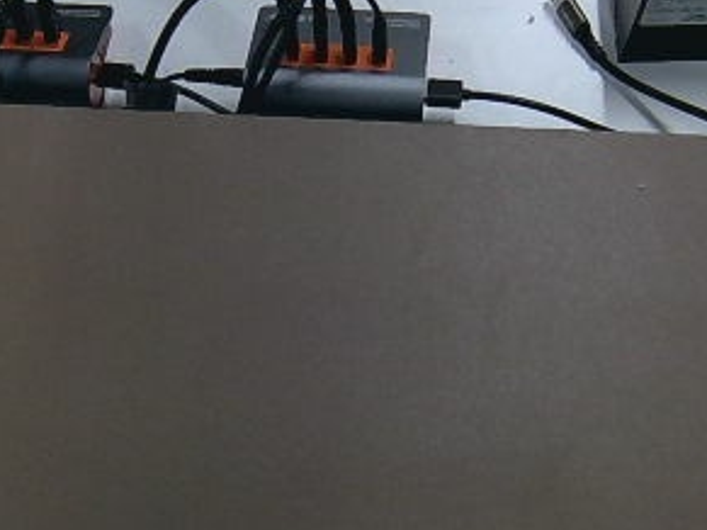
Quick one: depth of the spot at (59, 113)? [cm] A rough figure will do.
50
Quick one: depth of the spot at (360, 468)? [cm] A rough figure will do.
44
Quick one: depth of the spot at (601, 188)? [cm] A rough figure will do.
48
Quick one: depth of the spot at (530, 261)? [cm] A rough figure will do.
47
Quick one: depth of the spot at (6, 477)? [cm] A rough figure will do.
44
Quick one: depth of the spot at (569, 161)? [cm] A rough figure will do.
48
